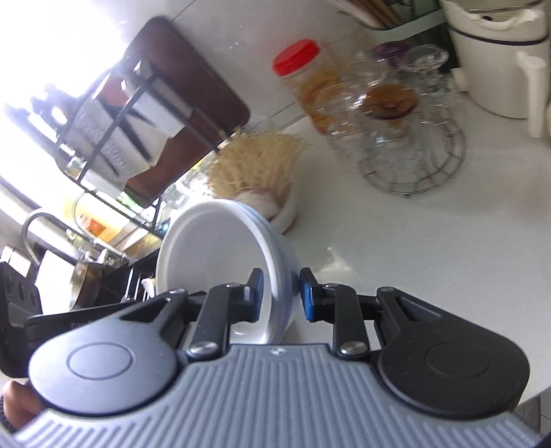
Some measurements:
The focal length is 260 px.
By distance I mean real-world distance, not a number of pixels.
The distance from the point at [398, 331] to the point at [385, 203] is 28.5 cm.
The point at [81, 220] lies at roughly 74.8 cm from the camera.
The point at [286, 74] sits 38.5 cm from the camera.
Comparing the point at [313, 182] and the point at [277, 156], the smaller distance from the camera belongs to the point at [277, 156].
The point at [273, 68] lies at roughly 39.7 cm from the camera.
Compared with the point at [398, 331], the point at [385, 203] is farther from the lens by 26.0 cm.
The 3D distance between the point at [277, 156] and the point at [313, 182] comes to 10.0 cm.
